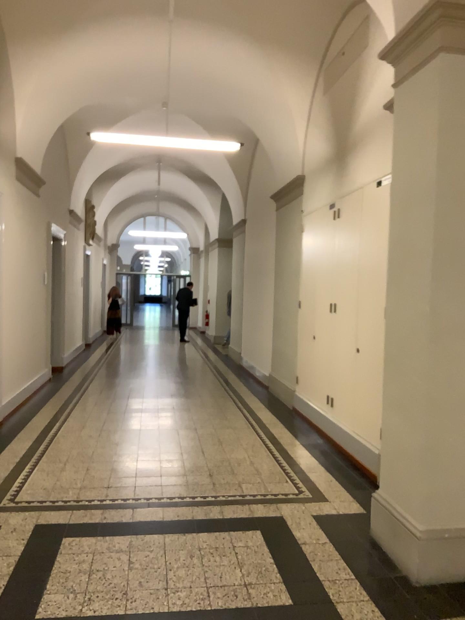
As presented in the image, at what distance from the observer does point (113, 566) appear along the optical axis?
2799 millimetres

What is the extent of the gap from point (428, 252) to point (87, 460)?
10.7 ft

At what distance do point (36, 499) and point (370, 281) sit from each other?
3.23 meters

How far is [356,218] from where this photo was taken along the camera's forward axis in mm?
4914

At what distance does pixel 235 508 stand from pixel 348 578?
41.5 inches

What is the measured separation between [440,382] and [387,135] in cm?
256

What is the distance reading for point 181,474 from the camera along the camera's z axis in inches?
166

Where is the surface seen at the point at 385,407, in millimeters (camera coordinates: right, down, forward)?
(928, 604, 3191)

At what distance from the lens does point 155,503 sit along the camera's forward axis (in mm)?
3631

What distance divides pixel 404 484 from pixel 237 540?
1040 mm

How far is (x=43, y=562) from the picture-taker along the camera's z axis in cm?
284

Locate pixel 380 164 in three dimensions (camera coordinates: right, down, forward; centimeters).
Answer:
(126, -123, 448)

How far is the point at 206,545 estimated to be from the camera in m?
3.06

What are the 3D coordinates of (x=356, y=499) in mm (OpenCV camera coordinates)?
(906, 1411, 3855)

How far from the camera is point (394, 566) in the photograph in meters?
2.88

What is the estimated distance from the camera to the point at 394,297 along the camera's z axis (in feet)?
10.3

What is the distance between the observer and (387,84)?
15.0ft
